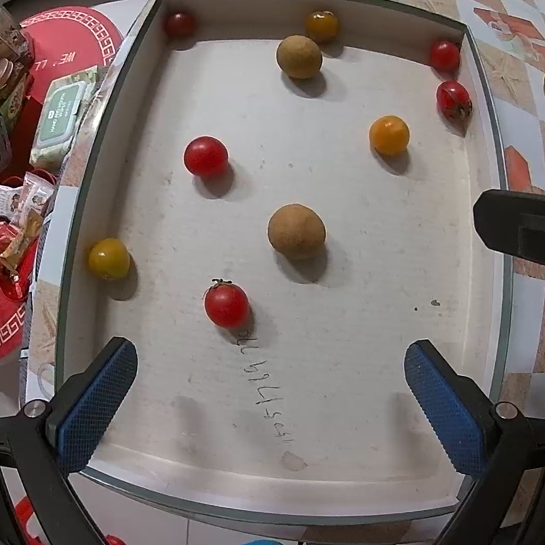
The estimated depth of the tray from the camera is 14.4 cm.
By my estimate, the red cherry tomato at (206, 155) is 14.9 cm from the camera.
The width across the red cherry tomato at (206, 155) works out to 2.2 cm.
A string stretched from the red cherry tomato at (206, 155) to the tray at (293, 420) would measure 13.7 cm.
